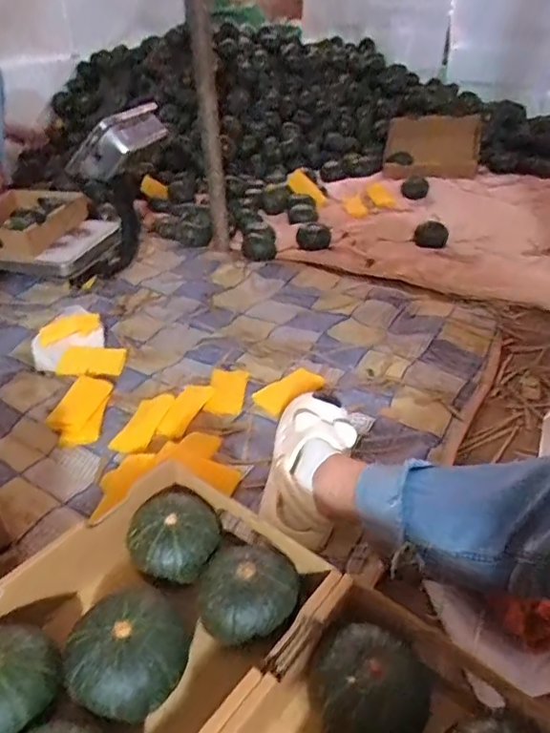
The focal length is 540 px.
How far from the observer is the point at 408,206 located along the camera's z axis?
163.0 centimetres

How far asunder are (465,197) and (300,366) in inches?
36.03

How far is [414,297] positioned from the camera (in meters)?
1.26

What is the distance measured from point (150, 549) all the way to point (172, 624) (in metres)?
0.08

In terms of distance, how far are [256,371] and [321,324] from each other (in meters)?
0.18

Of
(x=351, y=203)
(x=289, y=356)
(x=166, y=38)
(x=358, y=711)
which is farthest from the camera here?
(x=166, y=38)

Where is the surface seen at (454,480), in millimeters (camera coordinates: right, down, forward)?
(187, 119, 565)

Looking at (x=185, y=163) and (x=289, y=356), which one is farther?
(x=185, y=163)

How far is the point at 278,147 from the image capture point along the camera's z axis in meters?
1.83

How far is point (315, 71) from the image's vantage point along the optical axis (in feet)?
5.87

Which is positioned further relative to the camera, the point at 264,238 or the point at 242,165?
the point at 242,165

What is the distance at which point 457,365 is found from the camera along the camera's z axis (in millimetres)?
1047

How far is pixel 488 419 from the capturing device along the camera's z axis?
3.073ft

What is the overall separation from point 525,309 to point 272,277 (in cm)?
57.8

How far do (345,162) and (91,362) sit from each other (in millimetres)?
1089

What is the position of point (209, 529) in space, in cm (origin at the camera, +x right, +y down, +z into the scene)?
(-6.3, 15.6, 51.9)

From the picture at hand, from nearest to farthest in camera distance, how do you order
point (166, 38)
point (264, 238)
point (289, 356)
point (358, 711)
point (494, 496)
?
1. point (358, 711)
2. point (494, 496)
3. point (289, 356)
4. point (264, 238)
5. point (166, 38)

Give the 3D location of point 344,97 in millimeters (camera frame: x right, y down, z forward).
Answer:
(226, -878, 1765)

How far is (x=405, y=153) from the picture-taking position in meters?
1.72

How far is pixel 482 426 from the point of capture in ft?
3.03

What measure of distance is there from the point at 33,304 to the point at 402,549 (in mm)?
995

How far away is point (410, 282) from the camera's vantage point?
1.32 metres

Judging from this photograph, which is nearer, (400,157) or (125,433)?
(125,433)
